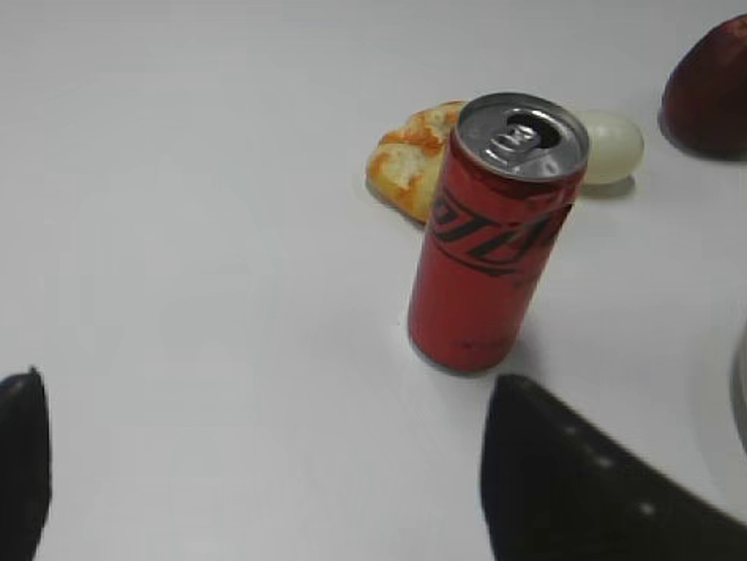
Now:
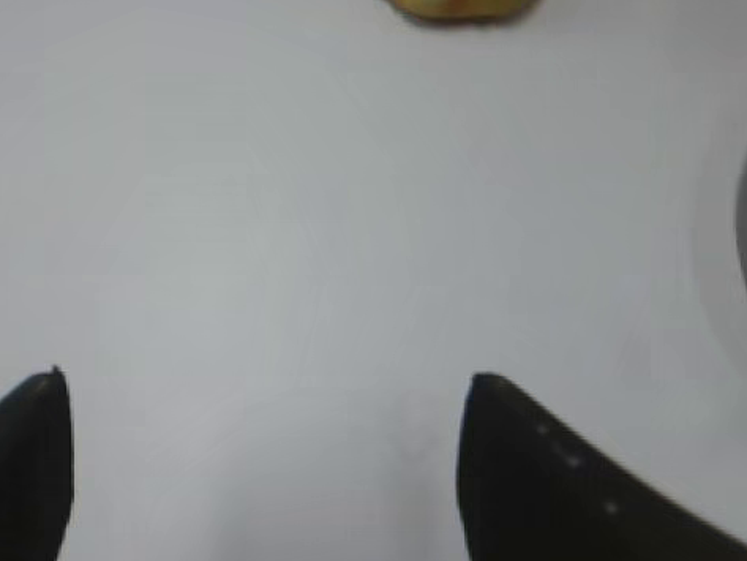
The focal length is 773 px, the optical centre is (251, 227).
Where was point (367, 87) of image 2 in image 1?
[380, 277]
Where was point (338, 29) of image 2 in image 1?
[356, 231]
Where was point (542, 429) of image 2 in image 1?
on the gripper
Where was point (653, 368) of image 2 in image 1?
hidden
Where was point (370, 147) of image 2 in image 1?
[383, 324]
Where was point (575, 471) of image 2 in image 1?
on the gripper
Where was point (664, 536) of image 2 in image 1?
on the gripper
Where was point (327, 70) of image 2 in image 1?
[346, 261]
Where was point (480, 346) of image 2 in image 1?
hidden
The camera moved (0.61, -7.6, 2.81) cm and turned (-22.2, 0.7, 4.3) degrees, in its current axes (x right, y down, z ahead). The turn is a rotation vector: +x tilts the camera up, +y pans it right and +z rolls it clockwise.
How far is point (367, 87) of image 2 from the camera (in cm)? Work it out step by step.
In image 1: (380, 277)
Lens distortion: small
Corrected for the turn = (380, 277) rotated by (22.2, -0.7, -4.3) degrees = (369, -41)
Shift in y = -41 - 87 = -128 px
Pixels from centre = -41 - 227 = -268 px
Depth = (focal length × move down - pixels from centre × move ahead) / shift = (773 × (-7.6) - (-268) × 2.81) / (-128) = (-5874.8 - (-753.08)) / (-128) = -5121.72 / (-128) = 40.0 cm
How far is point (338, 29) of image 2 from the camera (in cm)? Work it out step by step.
In image 1: (356, 231)
Lens distortion: small
Corrected for the turn = (356, 231) rotated by (22.2, -0.7, -4.3) degrees = (342, -92)
Shift in y = -92 - 29 = -121 px
Pixels from centre = -92 - 227 = -319 px
Depth = (focal length × move down - pixels from centre × move ahead) / shift = (773 × (-7.6) - (-319) × 2.81) / (-121) = (-5874.8 - (-896.39)) / (-121) = -4978.41 / (-121) = 41.1 cm
